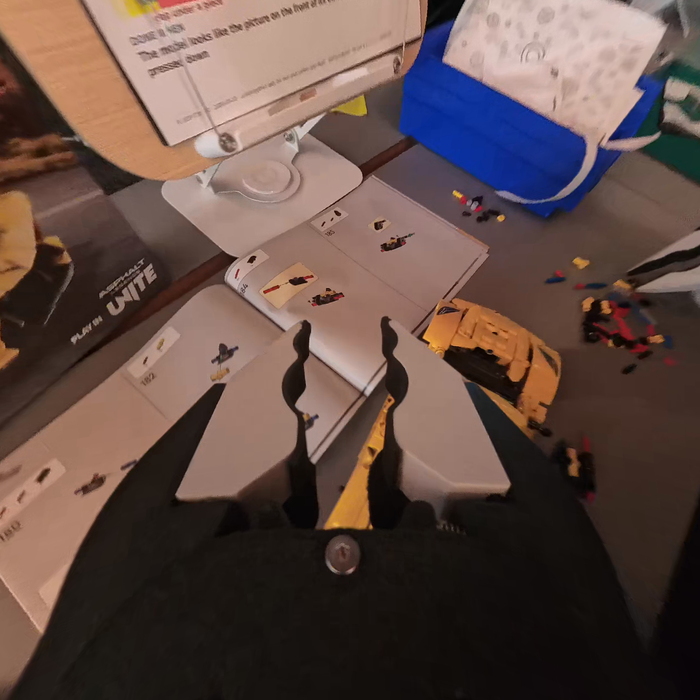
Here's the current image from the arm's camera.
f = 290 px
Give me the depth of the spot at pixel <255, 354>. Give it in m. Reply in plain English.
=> From where the picture was taken, the spot at pixel <255, 354> is about 0.269 meters away.
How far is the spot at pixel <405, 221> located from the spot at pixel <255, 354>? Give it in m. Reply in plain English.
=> Taking depth into account, the spot at pixel <405, 221> and the spot at pixel <255, 354> are 0.261 meters apart.
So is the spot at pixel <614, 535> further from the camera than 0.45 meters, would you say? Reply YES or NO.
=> NO
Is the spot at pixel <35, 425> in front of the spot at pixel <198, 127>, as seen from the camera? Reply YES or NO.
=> NO
